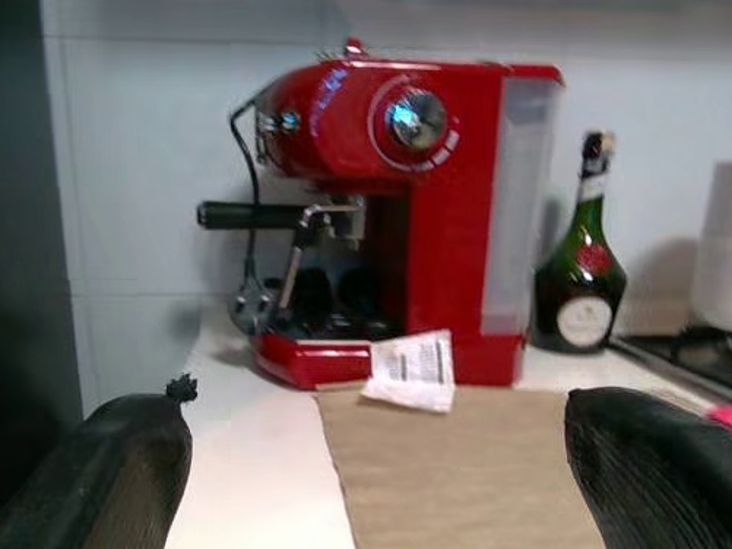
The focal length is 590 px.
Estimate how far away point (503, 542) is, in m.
0.303
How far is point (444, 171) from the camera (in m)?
0.489
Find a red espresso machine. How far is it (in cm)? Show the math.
Pixel: (422, 154)
Opposite edges: (348, 380), (391, 59)
Apparent span = √((391 − 348)² + (380 − 59)²) = 324 px
Physical span ≈ 26.4 cm
Distance = focal length × physical span ÷ apparent span = 590 × 26.4 ÷ 324 = 48.1 cm
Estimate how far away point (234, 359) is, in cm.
61.4
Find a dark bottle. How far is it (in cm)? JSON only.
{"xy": [582, 281], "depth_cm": 64.0}
